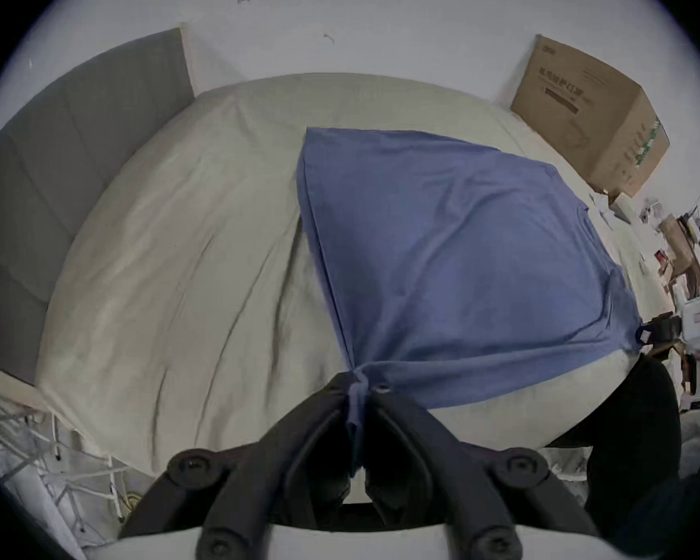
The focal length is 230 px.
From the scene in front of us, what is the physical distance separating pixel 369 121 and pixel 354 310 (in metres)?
0.418

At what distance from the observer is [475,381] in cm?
18.1

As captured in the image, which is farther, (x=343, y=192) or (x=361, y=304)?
(x=343, y=192)

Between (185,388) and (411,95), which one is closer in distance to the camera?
(185,388)

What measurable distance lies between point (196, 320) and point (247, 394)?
0.302 ft

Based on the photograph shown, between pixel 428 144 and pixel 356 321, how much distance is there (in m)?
0.377

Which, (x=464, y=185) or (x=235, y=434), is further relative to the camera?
(x=464, y=185)

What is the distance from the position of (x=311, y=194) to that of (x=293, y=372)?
0.695 feet

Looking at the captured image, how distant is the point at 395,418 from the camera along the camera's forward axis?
0.069 meters

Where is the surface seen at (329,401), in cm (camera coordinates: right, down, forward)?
(-0.8, 4.7, 8.1)

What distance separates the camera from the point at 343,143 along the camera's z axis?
354mm

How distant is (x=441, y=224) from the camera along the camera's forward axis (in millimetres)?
269

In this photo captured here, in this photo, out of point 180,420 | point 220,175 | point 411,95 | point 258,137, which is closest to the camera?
point 180,420

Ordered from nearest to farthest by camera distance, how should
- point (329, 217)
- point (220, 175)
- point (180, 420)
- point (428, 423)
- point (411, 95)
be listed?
point (428, 423) < point (180, 420) < point (329, 217) < point (220, 175) < point (411, 95)

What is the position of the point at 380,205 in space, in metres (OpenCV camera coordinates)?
(0.038, -0.093, 0.276)

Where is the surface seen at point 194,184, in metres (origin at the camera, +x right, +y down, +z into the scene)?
(-0.250, -0.153, 0.296)

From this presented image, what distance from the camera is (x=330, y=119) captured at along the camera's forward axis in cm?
40.8

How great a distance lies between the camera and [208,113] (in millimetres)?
473

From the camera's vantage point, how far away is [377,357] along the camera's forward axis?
18.5 cm

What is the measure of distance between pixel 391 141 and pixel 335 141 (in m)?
0.103

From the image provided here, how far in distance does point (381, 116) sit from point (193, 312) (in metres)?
0.518

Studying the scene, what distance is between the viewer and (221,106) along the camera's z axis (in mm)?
491

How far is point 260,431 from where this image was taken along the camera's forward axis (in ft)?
0.501
